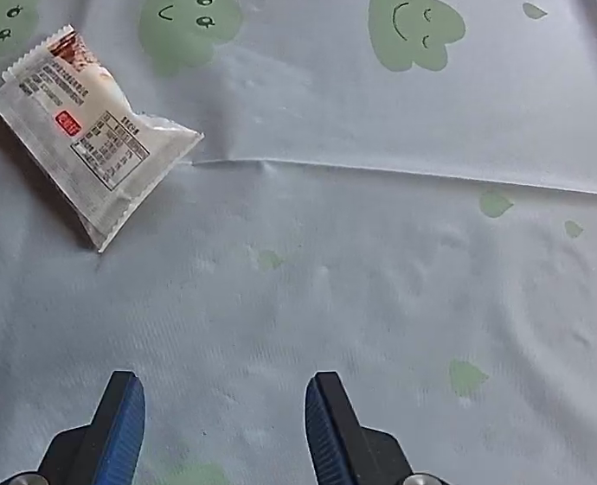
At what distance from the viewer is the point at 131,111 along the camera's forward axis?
0.569 feet

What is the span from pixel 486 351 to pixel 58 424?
13.8cm

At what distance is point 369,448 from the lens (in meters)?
0.092

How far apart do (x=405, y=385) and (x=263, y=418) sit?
1.76 inches

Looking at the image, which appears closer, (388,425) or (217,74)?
(388,425)

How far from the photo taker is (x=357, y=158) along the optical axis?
18.9cm

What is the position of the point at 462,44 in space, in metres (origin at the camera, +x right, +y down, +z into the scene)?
(0.074, -0.086, 0.216)

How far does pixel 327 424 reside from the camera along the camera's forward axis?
0.101 meters

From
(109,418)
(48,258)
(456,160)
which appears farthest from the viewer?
(456,160)

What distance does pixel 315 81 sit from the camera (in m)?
0.202

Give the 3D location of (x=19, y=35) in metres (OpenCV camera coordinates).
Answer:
(-0.123, -0.095, 0.203)

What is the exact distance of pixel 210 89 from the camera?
19.7 centimetres

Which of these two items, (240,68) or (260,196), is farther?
(240,68)

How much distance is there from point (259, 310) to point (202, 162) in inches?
2.25

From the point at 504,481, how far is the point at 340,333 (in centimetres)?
7.3

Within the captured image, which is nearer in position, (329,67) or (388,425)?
(388,425)

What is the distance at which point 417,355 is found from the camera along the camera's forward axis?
163 mm

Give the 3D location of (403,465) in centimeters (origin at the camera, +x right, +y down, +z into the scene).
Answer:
(2.0, 3.9, 8.8)

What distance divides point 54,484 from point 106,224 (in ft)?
0.352

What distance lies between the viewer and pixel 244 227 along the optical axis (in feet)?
0.576

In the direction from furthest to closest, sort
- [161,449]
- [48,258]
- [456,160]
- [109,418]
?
1. [456,160]
2. [48,258]
3. [161,449]
4. [109,418]

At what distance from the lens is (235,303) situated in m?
0.165
